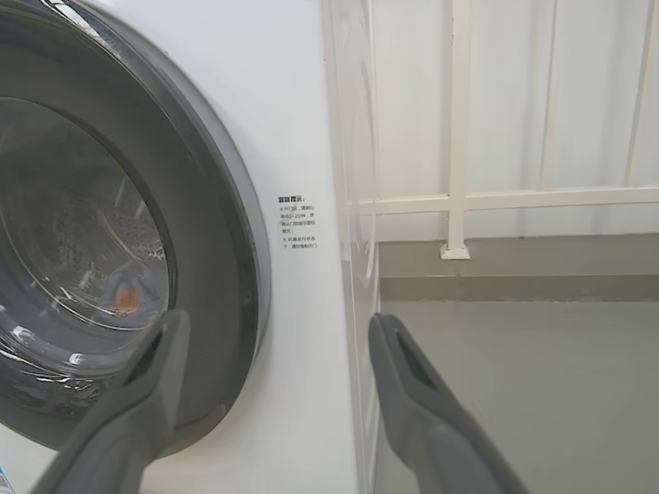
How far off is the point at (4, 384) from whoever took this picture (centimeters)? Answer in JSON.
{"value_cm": 44.9}
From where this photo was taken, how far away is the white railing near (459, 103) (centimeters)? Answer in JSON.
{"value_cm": 103.0}
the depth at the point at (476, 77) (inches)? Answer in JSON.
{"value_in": 41.5}
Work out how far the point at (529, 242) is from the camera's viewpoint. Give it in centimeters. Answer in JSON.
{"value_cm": 123.7}
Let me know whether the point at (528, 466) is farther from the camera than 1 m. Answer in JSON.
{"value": false}
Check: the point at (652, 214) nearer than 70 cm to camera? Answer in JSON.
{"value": false}
